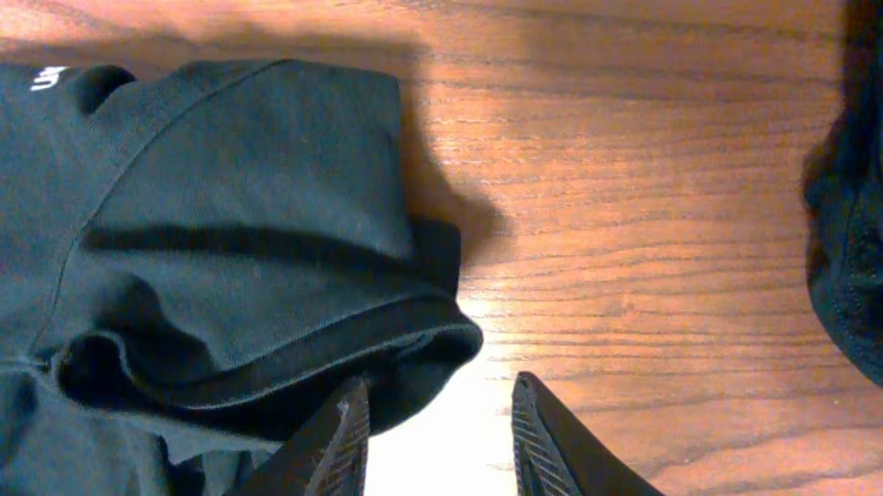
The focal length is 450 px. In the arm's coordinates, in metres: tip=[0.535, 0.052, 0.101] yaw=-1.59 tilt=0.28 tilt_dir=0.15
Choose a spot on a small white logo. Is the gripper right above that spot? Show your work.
Small white logo: at (47, 77)
Where the gripper would land: (445, 329)
Gap right in the image ≈ -0.156 m
Gap up in the image ≈ 0.087 m
Image right, in the arm's axes = (cos(yaw), sin(yaw)) = (cos(-1.59), sin(-1.59)) = (-0.019, -1.000)
Image up, in the arm's axes = (-sin(yaw), cos(yaw)) = (1.000, -0.019)
Move = gap right · image right + gap up · image up = -0.156 · (-0.019, -1.000) + 0.087 · (1.000, -0.019) = (0.090, 0.154) m
Goal = tip + move = (0.535, 0.052) + (0.090, 0.154) = (0.625, 0.206) m
Length of the move = √(0.090² + 0.154²) = 0.178 m
Lined up (within 0.02 m)? 0.178 ≥ 0.02, so no
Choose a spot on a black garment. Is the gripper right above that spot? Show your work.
Black garment: at (228, 277)
Where the gripper would land: (445, 329)
Gap right in the image ≈ -0.074 m
Gap up in the image ≈ 0.016 m
Image right, in the arm's axes = (cos(yaw), sin(yaw)) = (cos(-1.59), sin(-1.59)) = (-0.019, -1.000)
Image up, in the arm's axes = (-sin(yaw), cos(yaw)) = (1.000, -0.019)
Move = gap right · image right + gap up · image up = -0.074 · (-0.019, -1.000) + 0.016 · (1.000, -0.019) = (0.017, 0.074) m
Goal = tip + move = (0.535, 0.052) + (0.017, 0.074) = (0.552, 0.126) m
Length of the move = √(0.017² + 0.074²) = 0.076 m
Lined up (within 0.02 m)? 0.076 ≥ 0.02, so no
